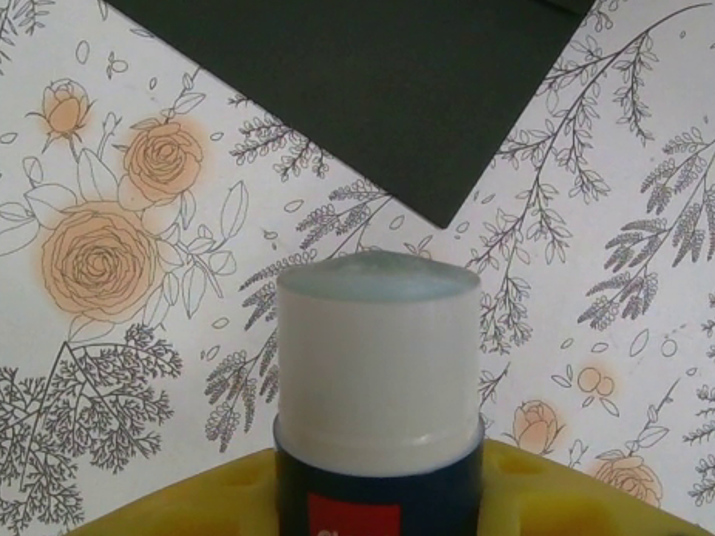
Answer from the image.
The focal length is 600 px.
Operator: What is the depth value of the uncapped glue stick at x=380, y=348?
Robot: 6.0 centimeters
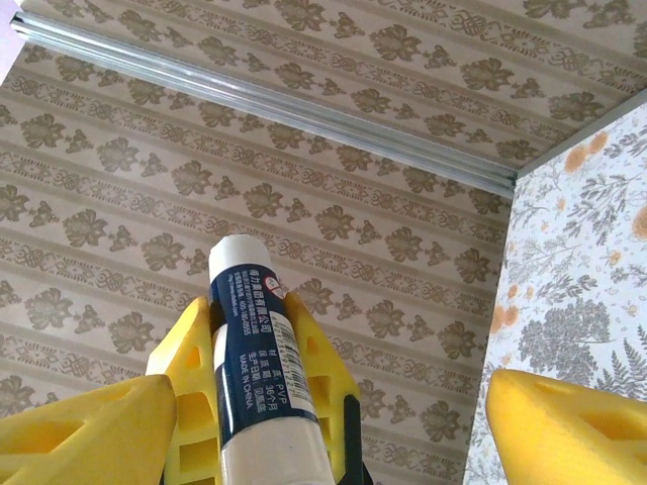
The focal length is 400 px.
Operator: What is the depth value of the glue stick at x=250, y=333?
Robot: 11.1 centimeters
